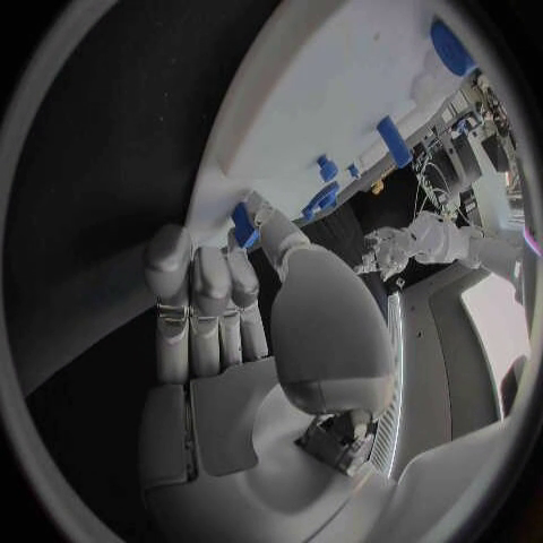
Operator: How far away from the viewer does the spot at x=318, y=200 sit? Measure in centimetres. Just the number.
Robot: 23.9
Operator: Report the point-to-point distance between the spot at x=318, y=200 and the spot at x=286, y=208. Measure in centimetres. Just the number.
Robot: 6.9
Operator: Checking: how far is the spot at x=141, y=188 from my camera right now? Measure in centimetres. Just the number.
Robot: 5.7
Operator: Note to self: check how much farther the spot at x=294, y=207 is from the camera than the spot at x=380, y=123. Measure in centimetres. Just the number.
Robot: 14.7
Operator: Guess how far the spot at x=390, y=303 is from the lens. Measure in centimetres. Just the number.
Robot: 232.7
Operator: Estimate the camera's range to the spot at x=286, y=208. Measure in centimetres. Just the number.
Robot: 21.2
